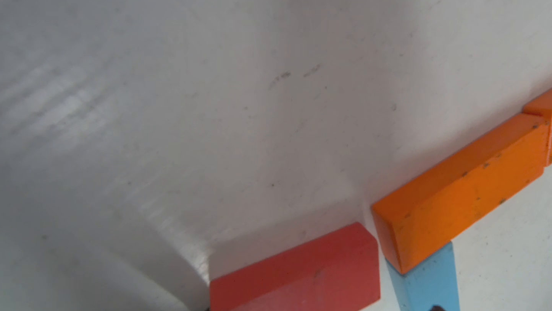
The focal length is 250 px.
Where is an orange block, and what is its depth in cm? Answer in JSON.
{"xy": [421, 215], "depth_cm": 10.2}
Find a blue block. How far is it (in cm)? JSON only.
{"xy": [426, 287], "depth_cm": 12.0}
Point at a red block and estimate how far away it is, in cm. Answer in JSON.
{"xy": [279, 300], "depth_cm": 8.6}
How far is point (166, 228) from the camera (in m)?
0.078
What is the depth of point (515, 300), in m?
0.200
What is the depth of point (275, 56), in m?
0.073
